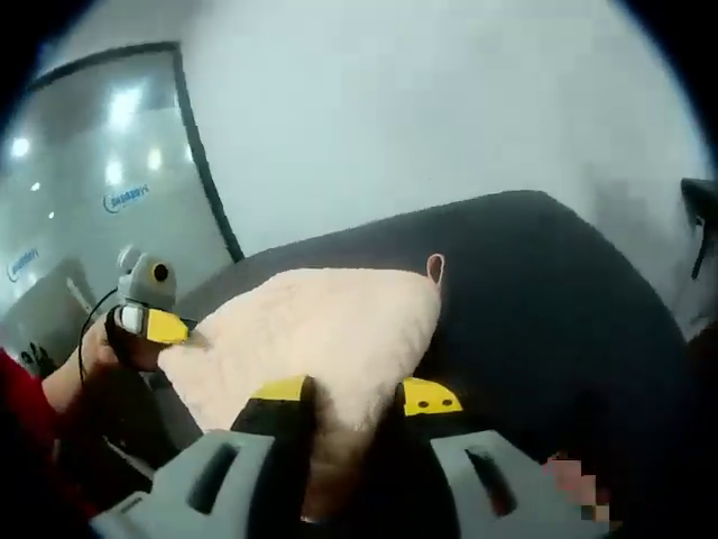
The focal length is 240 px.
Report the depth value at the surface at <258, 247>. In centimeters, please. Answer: Measured from the camera, the surface at <258, 247> is 104.9 centimeters away.
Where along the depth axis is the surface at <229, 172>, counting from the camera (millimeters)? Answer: From the lens, the surface at <229, 172> is about 905 millimeters away.
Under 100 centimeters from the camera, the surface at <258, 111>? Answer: Yes.
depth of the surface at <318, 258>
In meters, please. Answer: From the viewpoint of this photo, the surface at <318, 258> is 0.519 meters away.
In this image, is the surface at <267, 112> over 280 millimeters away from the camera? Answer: Yes.
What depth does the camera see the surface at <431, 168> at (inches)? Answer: In camera coordinates, the surface at <431, 168> has a depth of 22.3 inches.
